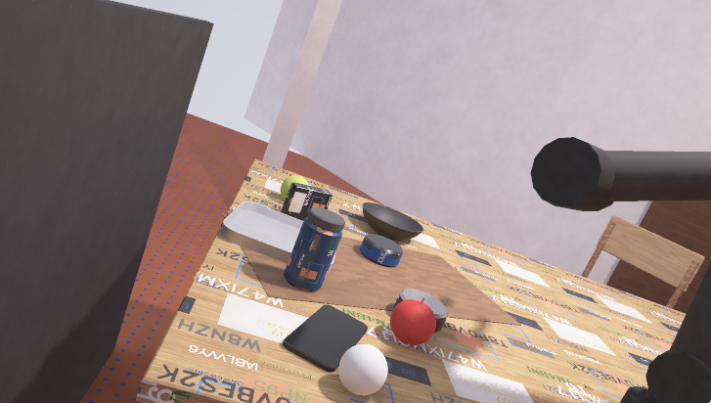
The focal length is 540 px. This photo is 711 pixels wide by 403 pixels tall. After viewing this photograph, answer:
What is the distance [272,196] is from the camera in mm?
1220

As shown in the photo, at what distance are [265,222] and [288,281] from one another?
0.23m

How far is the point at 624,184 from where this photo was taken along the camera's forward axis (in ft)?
2.20

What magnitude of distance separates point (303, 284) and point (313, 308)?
47 millimetres

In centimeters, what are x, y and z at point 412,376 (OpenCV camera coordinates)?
(7.4, 23.0, 70.3)

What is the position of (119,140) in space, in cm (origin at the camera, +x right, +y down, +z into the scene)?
(-40.7, -10.5, 93.2)

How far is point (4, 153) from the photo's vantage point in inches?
21.69

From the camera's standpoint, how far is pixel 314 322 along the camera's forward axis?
72.3 centimetres

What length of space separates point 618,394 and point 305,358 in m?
0.59

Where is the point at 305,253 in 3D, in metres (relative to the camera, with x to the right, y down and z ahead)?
(-0.074, 0.078, 0.798)

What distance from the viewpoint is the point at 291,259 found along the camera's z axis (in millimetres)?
815

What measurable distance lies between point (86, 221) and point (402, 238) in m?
0.65

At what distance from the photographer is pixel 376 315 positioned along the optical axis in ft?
2.74

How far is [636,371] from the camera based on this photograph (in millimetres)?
1045

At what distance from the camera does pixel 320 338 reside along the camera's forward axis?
0.69 meters

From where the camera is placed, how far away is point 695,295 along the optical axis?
0.80 meters
